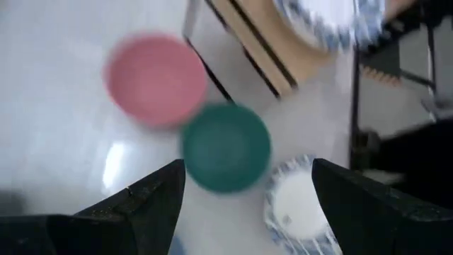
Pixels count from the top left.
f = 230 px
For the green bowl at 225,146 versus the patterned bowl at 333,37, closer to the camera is the patterned bowl.
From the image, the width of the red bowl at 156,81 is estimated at 155 mm.
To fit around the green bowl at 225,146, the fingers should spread 150 mm.
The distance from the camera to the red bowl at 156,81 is 420 mm.
